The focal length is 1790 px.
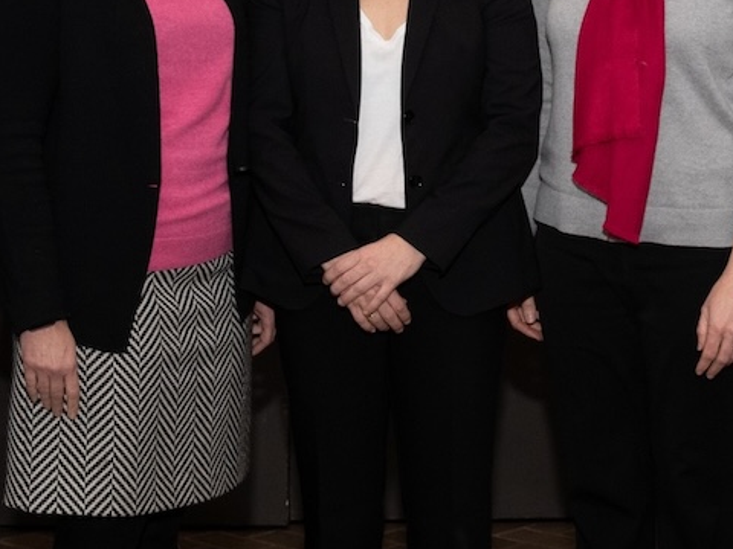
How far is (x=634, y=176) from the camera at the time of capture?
317 cm

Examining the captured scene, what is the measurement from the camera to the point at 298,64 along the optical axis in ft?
10.7

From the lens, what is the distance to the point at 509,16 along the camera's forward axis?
10.7ft

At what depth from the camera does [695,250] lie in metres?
3.22

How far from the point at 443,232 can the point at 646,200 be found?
0.37 metres

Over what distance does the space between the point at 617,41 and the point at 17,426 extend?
1.29 meters

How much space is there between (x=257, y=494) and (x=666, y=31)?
3052mm

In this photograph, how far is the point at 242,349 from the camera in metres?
3.47

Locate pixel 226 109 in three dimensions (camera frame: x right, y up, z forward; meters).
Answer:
(-0.26, 0.31, 3.30)

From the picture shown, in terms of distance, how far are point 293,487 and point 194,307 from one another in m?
2.71

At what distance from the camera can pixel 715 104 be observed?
3230 mm

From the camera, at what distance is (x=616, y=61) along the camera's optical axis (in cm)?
316

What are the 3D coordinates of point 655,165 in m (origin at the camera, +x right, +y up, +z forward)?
(0.52, 0.20, 3.23)

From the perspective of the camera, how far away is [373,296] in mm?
3163

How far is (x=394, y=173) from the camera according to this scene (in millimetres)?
3231

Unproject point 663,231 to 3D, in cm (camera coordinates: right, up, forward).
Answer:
(54, 8, 322)

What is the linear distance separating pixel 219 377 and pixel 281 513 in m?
2.58
